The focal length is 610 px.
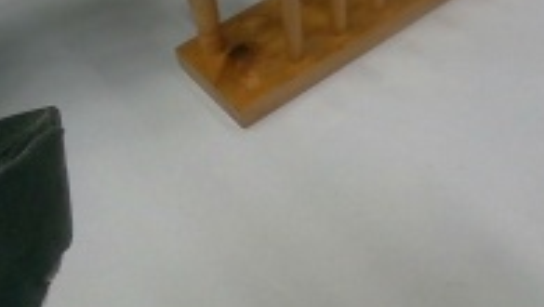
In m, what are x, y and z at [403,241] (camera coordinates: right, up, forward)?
(0.057, -0.037, 0.263)

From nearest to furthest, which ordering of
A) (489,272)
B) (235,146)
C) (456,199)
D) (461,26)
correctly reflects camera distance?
(489,272) → (456,199) → (235,146) → (461,26)

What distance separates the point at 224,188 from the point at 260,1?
0.416 feet

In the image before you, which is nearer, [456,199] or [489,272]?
[489,272]

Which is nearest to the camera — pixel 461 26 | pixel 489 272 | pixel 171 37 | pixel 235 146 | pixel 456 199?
pixel 489 272

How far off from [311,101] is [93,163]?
11.7 cm

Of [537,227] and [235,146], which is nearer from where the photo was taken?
[537,227]

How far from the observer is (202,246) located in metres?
0.276

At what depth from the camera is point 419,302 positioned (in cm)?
24.4

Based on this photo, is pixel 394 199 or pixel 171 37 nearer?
pixel 394 199

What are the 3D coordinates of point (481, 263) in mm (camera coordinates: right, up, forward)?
(87, -45, 251)

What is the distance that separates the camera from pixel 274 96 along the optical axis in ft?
1.034

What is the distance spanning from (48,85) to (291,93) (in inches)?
5.81

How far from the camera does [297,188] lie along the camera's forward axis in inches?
11.35

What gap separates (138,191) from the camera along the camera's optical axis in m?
0.301

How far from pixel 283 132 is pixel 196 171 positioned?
0.157ft

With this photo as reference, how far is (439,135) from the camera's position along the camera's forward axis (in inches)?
11.69

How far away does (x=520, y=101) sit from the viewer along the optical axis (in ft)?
0.996

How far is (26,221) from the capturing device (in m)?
0.078

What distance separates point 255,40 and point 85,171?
4.50 inches

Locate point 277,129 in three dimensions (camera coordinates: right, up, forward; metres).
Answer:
(0.003, 0.013, 0.314)

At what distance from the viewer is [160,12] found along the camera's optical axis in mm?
393

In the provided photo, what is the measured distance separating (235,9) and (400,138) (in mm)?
150
